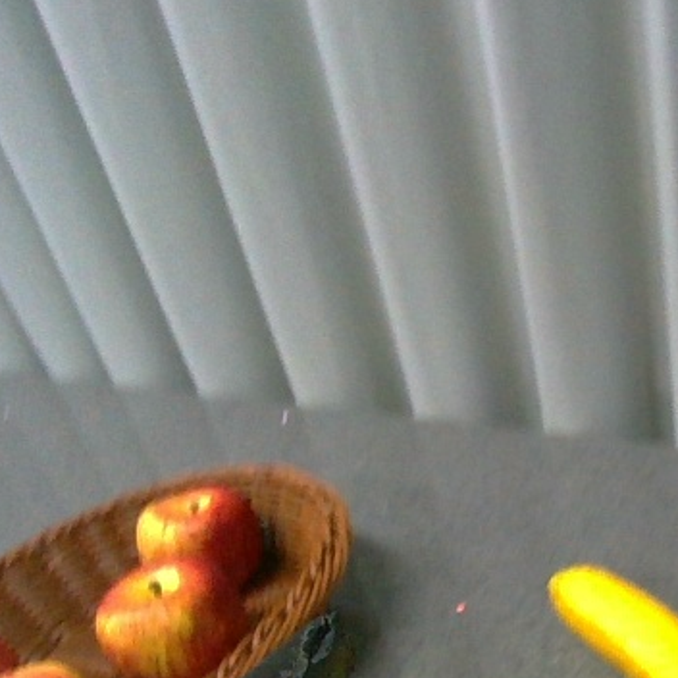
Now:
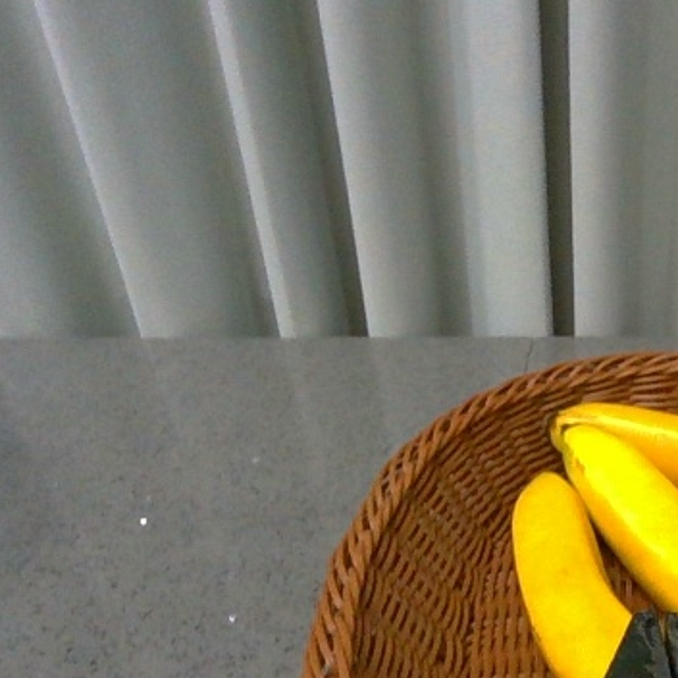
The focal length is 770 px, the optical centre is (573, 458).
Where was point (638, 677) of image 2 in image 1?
on the gripper
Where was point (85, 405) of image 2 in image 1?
[498, 516]
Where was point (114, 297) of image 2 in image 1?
[526, 389]
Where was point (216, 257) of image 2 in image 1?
[625, 362]
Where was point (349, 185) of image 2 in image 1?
out of view
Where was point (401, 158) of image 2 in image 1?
out of view
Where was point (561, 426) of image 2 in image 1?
out of view
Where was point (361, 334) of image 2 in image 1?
out of view
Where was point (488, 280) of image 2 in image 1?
out of view
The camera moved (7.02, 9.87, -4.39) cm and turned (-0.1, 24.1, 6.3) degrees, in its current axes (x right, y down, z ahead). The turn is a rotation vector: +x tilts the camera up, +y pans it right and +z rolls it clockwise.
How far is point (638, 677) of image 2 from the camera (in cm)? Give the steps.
Same point in image 1: it moves with the camera, so can't triangulate
Depth by eye ≈ 8.4 cm
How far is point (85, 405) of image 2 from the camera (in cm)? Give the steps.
Same point in image 1: (498, 516)
Lens distortion: small
Corrected for the turn = (498, 516) rotated by (0.1, -24.1, -6.3) degrees = (144, 552)
Parallax in y = 552 - 405 = 147 px
Pixels from centre = 552 - 458 = 94 px
Depth = (focal length * move down - pixels from centre * move ahead) / parallax = (770 * 9.87 - 94 * (-4.39)) / 147 = (7599.9 - (-412.66)) / 147 = 8012.56 / 147 = 54.5 cm
